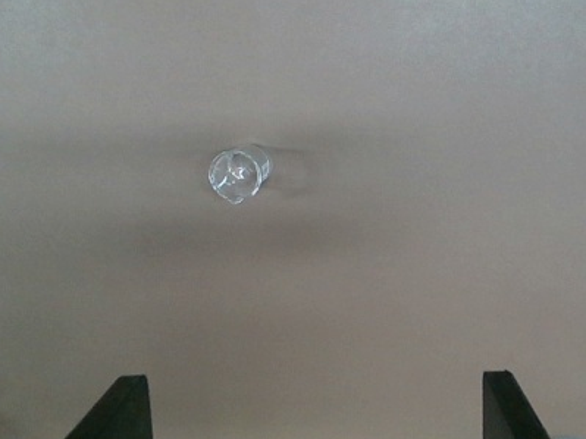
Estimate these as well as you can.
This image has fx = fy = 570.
How far from the camera would you say the spot at pixel column 394, row 40 is?
A. 54.6 cm
B. 32.3 cm

A

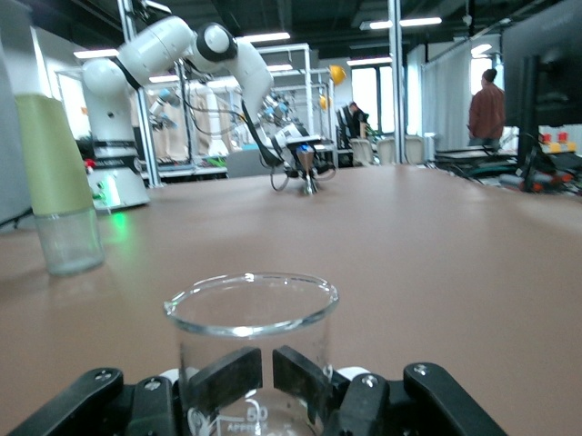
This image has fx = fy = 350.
How far from the camera would you say the spot at pixel column 285, row 404 is?
A. 20.1 cm
B. 9.8 cm
C. 84.9 cm
D. 41.3 cm

B

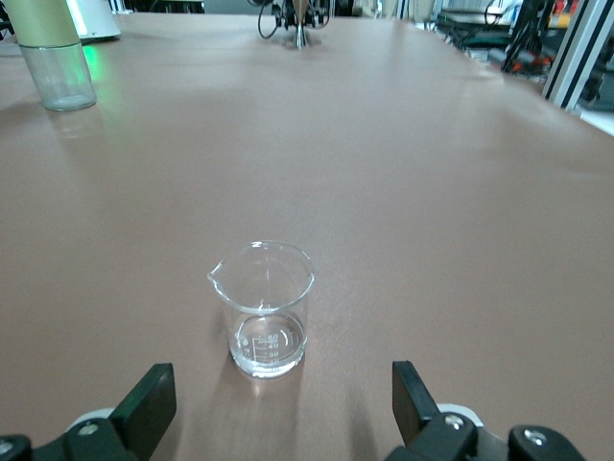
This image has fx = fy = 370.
How far from the camera would you say the spot at pixel column 309, row 86 is?
A. 68.2 cm
B. 148.1 cm
C. 321.7 cm

A

